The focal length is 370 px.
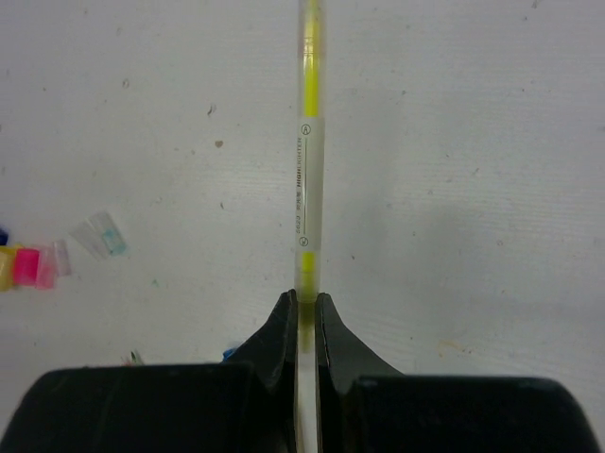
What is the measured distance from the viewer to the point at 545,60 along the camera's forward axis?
20.9 centimetres

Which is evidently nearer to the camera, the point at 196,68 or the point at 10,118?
the point at 196,68

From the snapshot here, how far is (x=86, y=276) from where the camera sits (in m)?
0.327

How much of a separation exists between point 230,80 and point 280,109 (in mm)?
48

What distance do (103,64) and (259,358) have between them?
33.3 cm

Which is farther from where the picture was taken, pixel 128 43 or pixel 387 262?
pixel 128 43

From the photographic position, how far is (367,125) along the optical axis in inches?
9.60

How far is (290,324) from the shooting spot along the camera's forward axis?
4.38 inches

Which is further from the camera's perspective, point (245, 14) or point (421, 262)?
point (245, 14)

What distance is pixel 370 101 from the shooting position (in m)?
0.243

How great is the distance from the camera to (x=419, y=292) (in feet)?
0.771

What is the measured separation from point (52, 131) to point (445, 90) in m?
0.339

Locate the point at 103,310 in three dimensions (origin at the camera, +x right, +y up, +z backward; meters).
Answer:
(-0.180, -0.068, -0.322)

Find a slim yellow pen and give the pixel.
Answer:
(309, 171)

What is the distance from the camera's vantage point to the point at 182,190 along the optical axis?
11.49 inches

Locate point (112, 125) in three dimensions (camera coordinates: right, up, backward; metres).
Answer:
(-0.168, 0.091, -0.314)

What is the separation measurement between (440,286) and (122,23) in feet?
1.075

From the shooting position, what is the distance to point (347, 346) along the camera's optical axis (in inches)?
3.65
